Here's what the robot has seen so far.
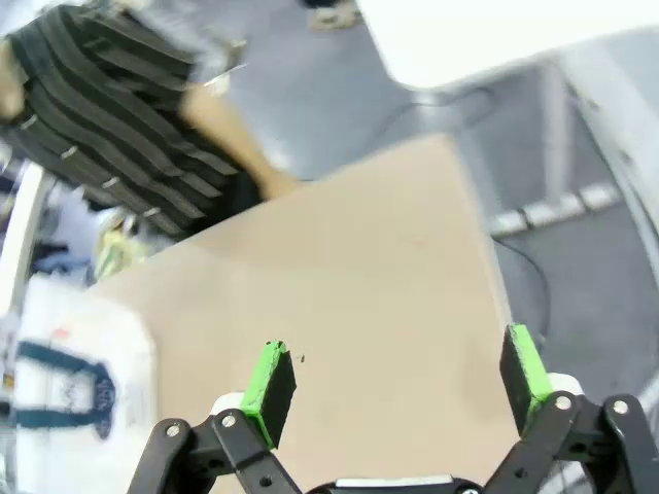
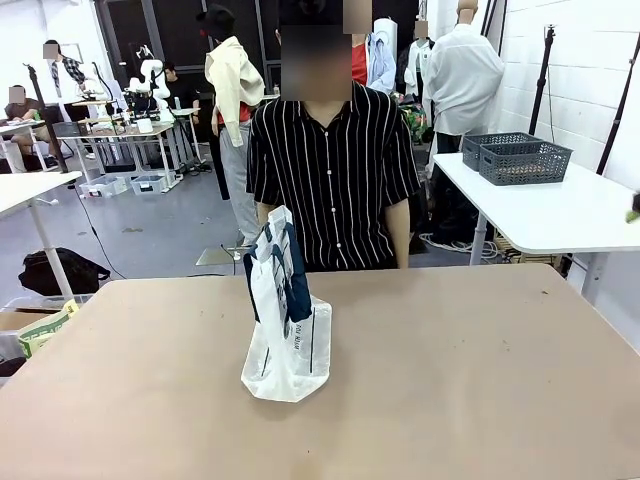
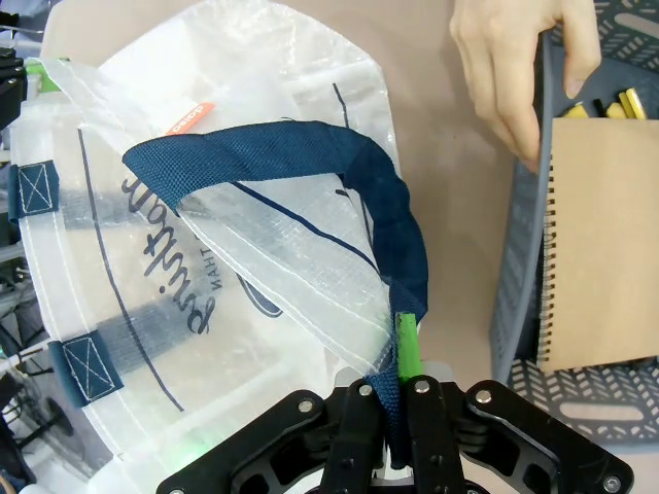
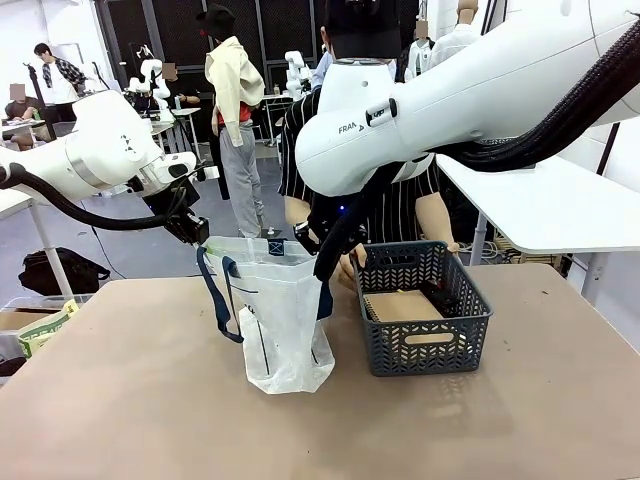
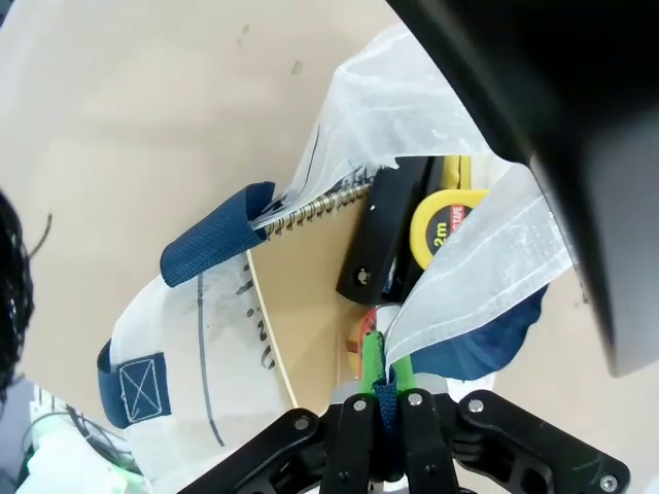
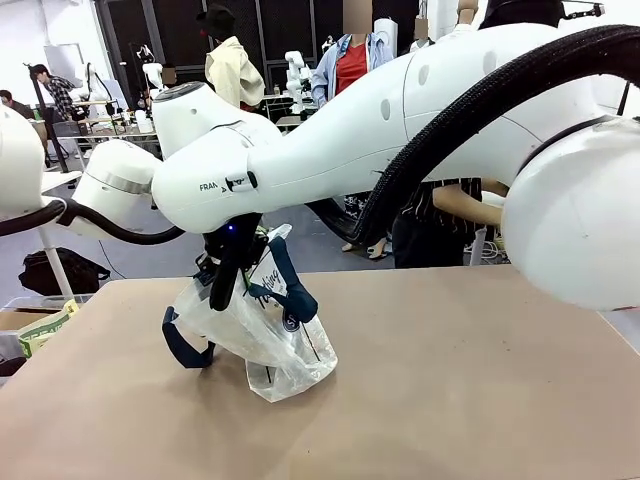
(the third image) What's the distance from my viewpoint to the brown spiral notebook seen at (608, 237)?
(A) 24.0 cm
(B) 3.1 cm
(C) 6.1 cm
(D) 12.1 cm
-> A
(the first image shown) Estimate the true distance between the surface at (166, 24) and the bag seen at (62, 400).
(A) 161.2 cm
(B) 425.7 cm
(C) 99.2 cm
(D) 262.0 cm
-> D
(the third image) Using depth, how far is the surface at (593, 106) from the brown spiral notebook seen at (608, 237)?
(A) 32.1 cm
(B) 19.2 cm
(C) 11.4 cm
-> C
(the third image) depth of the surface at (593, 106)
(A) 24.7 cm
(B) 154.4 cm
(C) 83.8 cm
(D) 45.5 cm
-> A
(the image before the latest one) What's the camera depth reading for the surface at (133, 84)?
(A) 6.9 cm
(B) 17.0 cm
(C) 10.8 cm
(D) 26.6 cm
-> D
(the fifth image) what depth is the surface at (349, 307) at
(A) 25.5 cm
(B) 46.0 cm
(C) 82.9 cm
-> A
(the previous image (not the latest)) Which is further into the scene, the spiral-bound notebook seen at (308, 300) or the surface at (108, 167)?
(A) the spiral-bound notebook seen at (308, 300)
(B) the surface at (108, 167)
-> B
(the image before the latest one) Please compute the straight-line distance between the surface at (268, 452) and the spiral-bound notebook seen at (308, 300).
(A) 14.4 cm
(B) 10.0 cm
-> A
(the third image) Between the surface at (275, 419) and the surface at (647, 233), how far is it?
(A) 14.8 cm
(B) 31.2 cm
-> B
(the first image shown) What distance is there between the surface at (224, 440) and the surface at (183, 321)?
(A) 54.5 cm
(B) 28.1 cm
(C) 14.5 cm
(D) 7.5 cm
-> A
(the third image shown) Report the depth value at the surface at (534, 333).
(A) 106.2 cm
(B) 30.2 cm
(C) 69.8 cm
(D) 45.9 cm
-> B
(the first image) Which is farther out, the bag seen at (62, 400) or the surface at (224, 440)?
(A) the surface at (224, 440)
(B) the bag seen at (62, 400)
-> B
